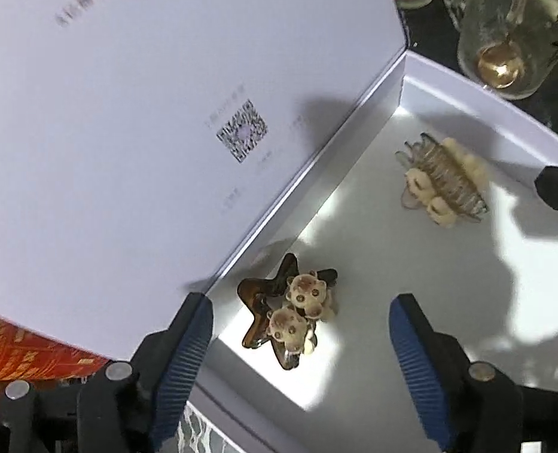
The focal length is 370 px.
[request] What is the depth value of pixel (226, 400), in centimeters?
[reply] Its depth is about 18.6 centimeters.
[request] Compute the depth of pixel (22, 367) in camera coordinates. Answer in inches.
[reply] Estimated at 6.0 inches.
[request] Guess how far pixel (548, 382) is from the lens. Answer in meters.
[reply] Close to 0.168 meters.
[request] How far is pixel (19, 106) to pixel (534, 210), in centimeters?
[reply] Roughly 27.0 centimeters.
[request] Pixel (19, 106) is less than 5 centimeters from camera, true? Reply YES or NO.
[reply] NO.
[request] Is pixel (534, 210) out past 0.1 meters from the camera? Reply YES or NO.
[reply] YES.
